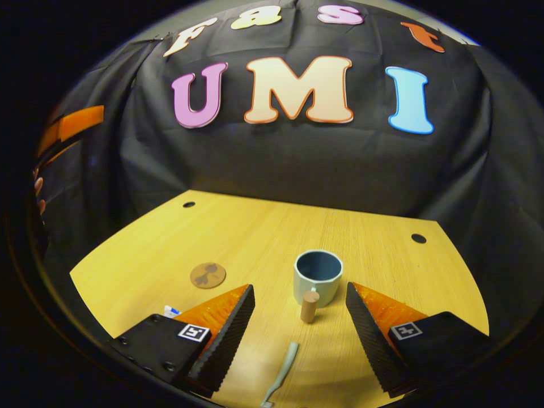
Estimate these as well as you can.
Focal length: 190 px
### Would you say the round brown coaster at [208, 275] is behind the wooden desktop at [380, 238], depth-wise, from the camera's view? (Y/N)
N

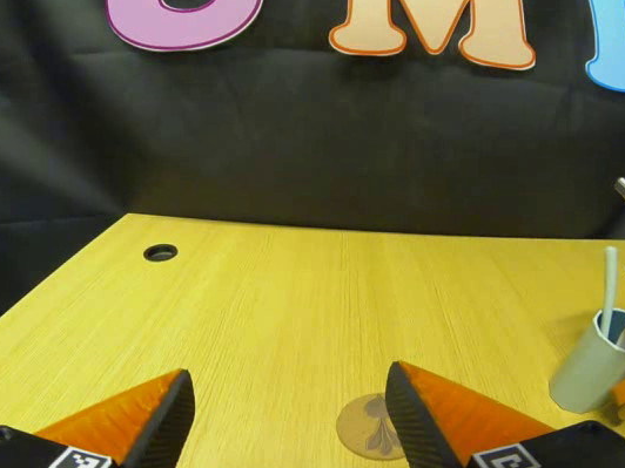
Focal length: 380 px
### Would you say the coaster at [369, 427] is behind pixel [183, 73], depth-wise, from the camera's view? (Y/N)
N

